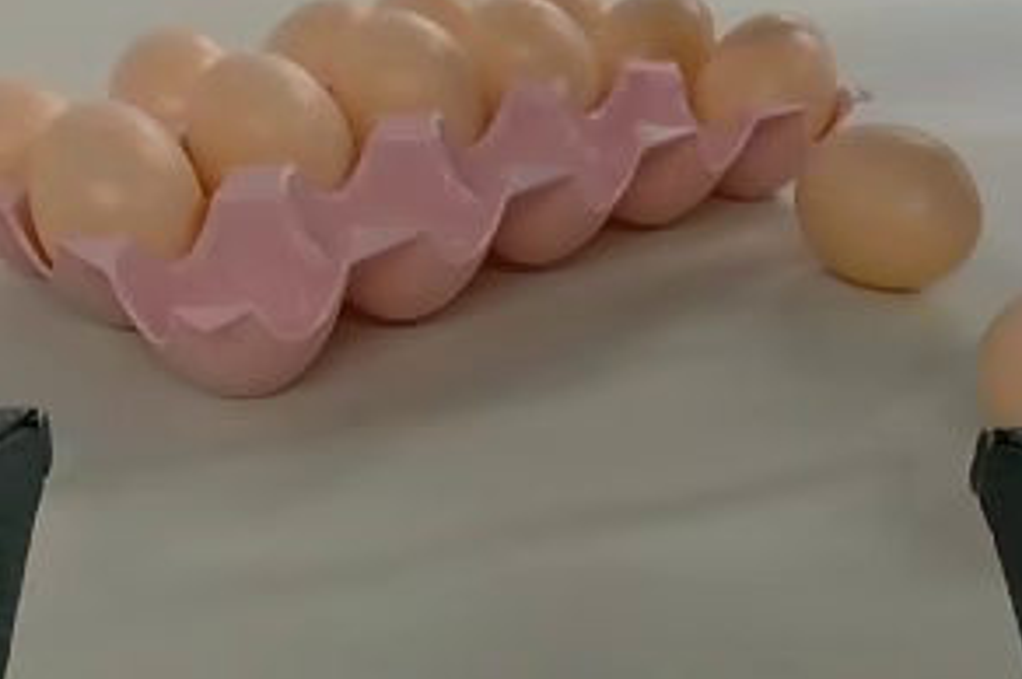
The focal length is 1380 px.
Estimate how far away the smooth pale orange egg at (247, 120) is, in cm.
32.3
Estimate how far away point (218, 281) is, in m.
0.292
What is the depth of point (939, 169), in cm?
32.1
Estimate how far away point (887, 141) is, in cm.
32.7
